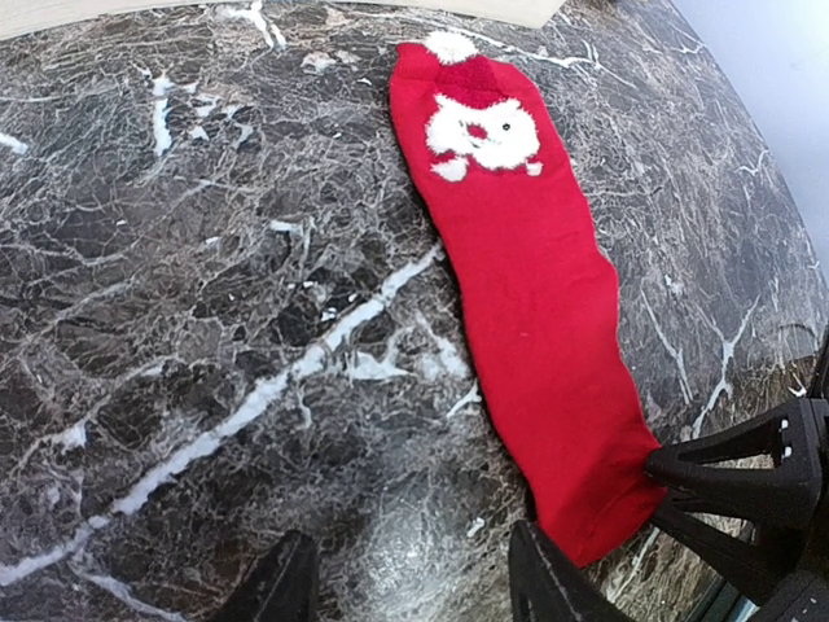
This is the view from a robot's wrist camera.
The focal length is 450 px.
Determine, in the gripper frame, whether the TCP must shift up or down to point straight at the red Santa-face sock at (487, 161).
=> up
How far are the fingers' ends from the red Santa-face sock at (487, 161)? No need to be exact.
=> approx 6 in
